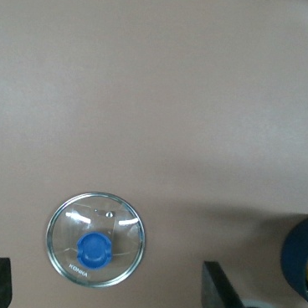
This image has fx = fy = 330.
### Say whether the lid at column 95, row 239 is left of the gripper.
Yes.

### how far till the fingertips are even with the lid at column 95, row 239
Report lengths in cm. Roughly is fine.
Roughly 35 cm.

